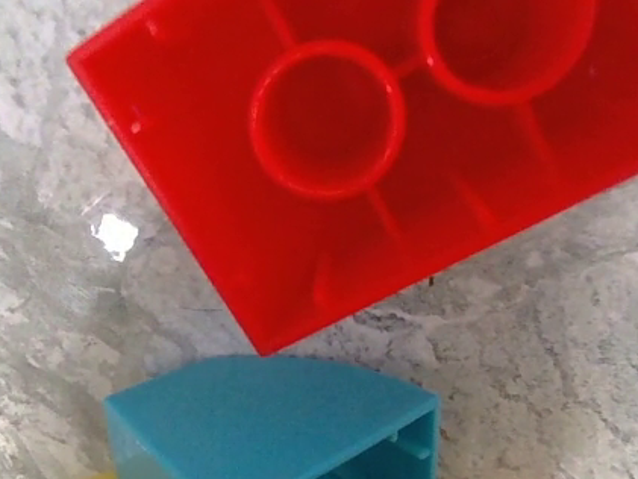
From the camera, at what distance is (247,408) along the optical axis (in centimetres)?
7.2

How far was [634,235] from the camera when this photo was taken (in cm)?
7.5

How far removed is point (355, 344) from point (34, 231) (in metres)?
0.05

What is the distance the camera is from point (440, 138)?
5.8cm

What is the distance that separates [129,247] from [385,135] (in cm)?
4.2

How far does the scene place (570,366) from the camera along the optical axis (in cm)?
8.1

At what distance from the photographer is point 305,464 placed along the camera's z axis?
62mm

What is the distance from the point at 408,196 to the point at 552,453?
5.0cm

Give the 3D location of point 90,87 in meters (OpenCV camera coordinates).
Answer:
(-0.019, -0.013, 0.049)

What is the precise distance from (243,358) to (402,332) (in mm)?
22

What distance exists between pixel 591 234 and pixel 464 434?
0.106 ft

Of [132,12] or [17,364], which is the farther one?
[17,364]

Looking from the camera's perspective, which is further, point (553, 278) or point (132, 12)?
point (553, 278)

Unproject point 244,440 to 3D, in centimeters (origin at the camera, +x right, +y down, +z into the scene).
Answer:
(-0.9, 2.3, 6.6)

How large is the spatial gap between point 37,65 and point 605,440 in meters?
0.09

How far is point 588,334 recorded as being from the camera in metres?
0.08

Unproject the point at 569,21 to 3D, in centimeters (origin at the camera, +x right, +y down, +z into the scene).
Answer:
(1.9, -1.7, 4.9)

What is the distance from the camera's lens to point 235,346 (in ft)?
0.27

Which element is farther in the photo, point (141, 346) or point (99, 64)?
point (141, 346)

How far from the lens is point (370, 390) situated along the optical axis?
0.07 meters

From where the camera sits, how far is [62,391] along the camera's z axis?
8.6cm
